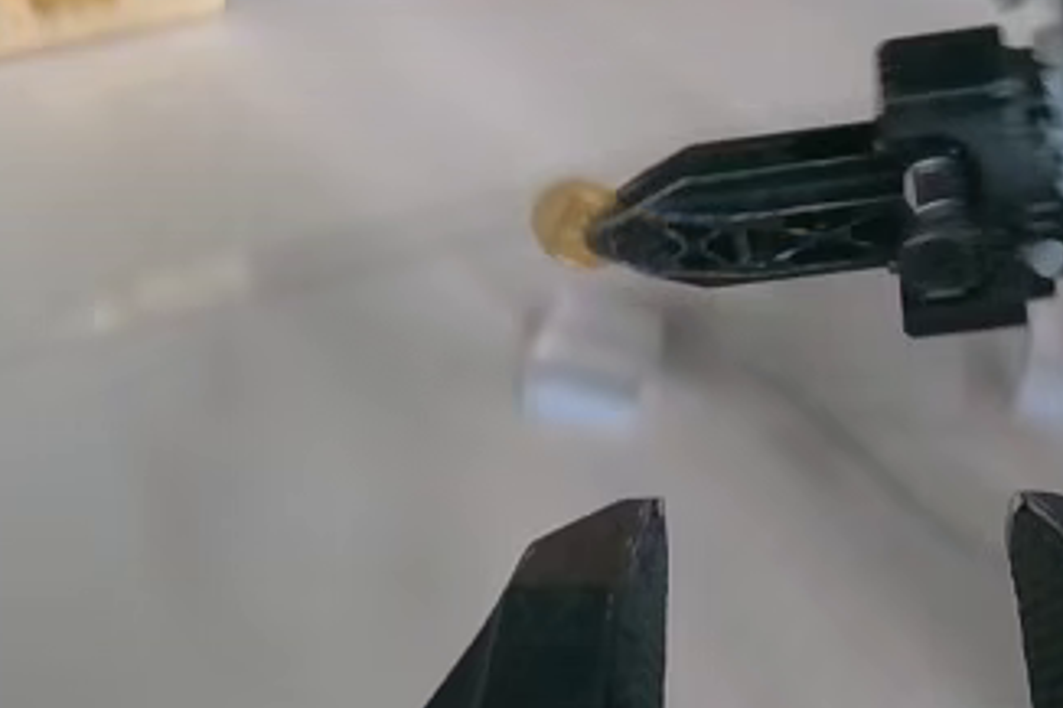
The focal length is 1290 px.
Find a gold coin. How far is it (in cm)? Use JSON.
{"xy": [572, 203], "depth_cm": 32.5}
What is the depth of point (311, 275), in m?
0.351
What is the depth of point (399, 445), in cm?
30.9
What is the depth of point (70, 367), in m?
0.315
